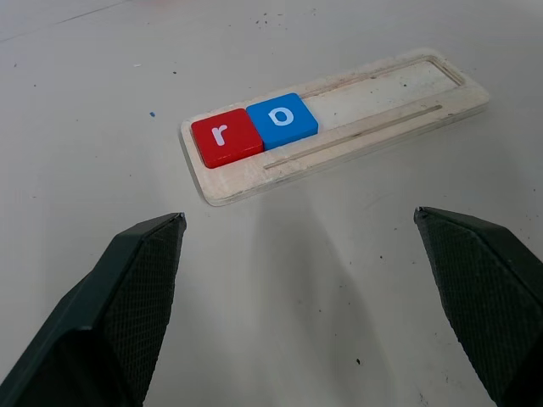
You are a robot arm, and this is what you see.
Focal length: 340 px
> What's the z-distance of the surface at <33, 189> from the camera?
162 millimeters.
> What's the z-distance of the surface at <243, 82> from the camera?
203 millimeters.
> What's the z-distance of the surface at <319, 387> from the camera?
113 millimeters.
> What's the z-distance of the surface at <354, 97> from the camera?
193 millimeters.
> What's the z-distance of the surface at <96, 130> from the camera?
185 millimeters.
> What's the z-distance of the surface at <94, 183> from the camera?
163 millimeters.
